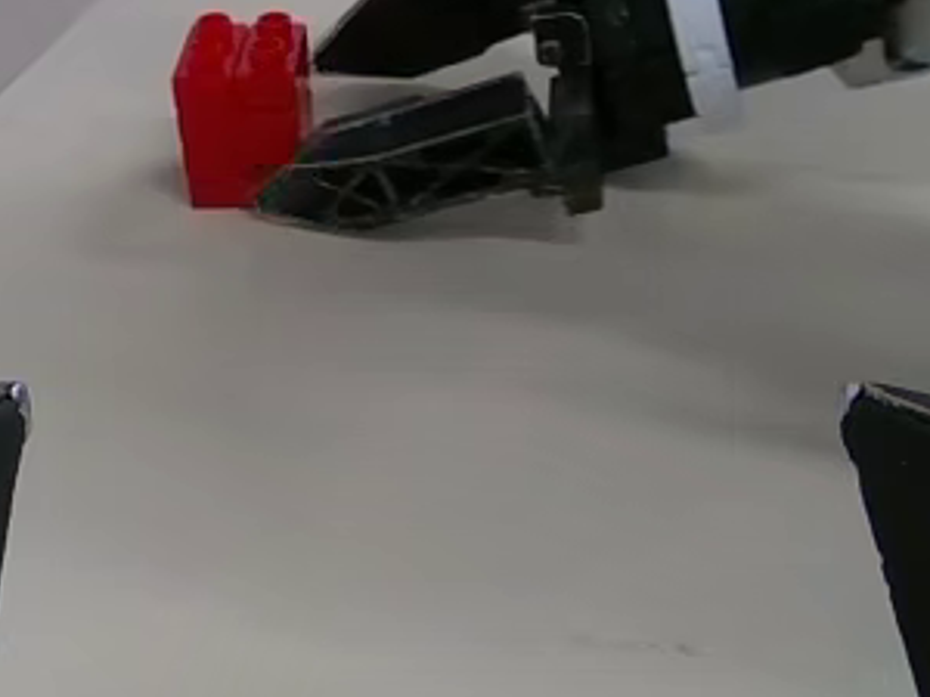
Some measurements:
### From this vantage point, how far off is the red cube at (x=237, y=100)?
I'd estimate 30.2 cm.

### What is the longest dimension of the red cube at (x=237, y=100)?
It's about 5.0 cm long.

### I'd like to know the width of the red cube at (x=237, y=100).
I'd put it at 3.4 cm.

